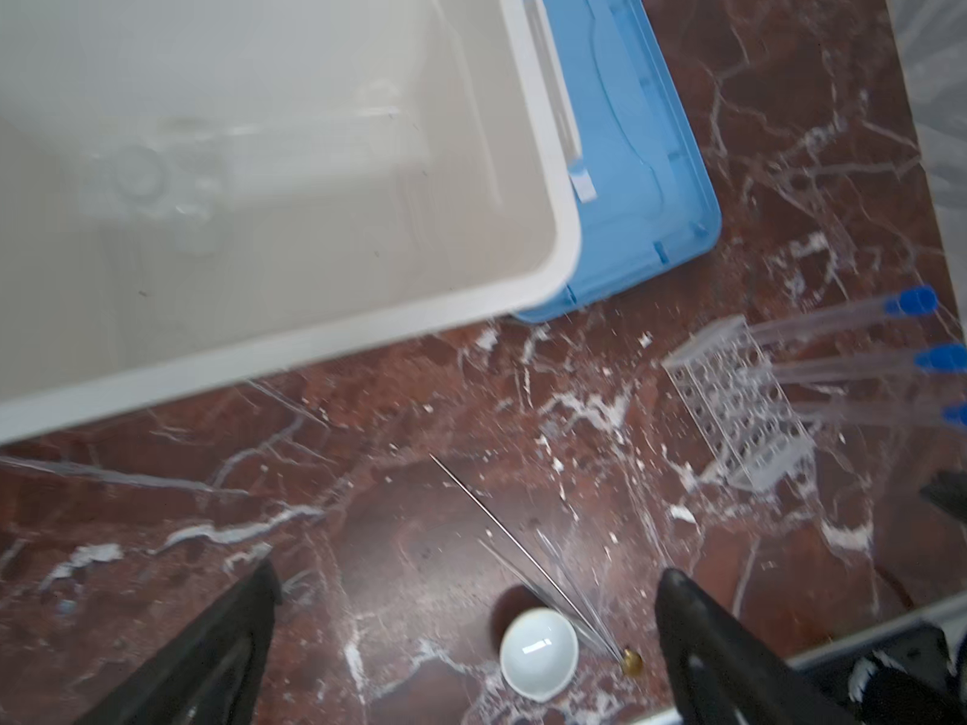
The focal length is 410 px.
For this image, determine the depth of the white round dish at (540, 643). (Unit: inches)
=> Approximately 13.7in.
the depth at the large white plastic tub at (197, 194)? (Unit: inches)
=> Approximately 13.0in.
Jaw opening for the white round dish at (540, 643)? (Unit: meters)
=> Approximately 0.067m.
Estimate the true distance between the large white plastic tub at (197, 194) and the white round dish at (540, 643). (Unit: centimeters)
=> Approximately 45.1cm.
